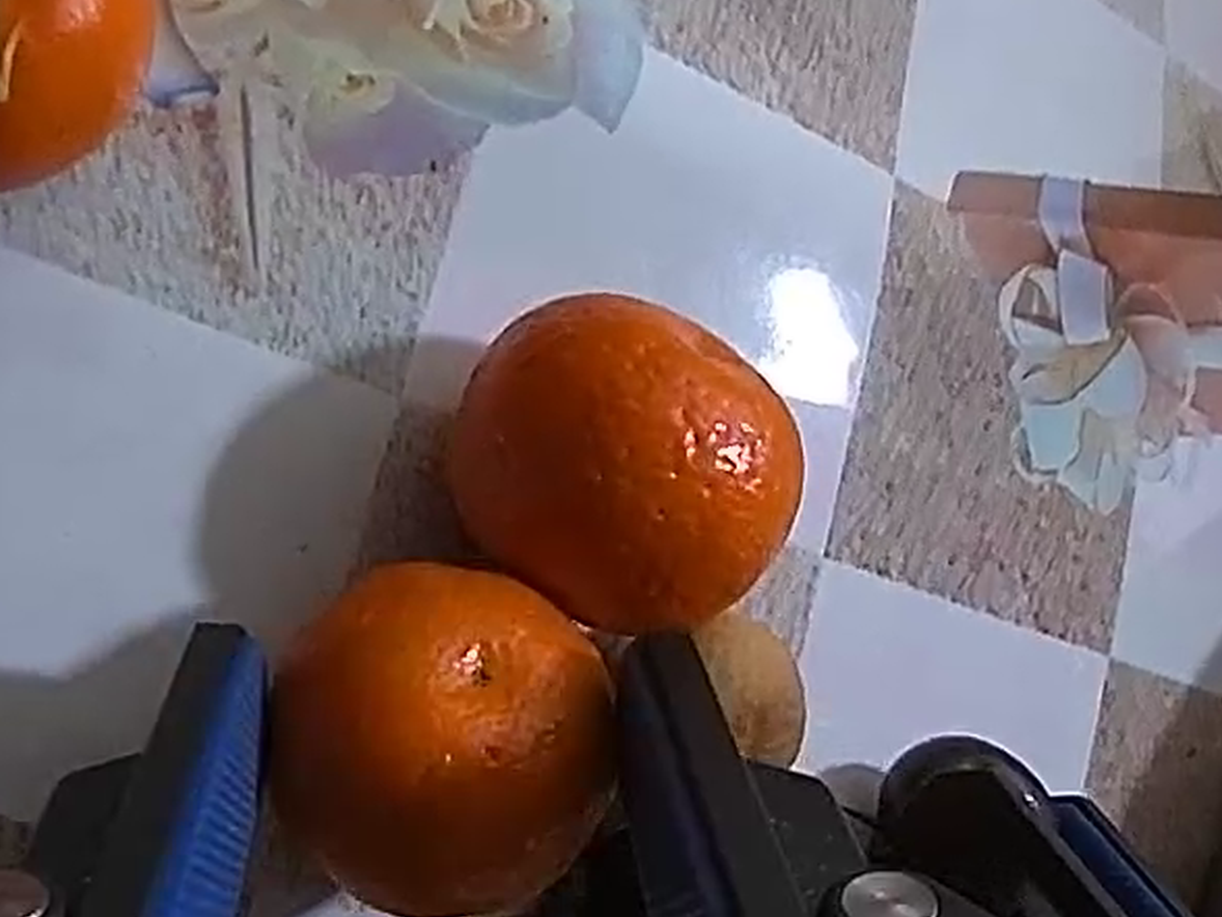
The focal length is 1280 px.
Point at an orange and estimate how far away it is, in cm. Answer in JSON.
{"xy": [629, 469], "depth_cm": 12.7}
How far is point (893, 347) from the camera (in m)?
0.184
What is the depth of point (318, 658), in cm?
12.0
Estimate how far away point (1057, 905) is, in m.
0.127
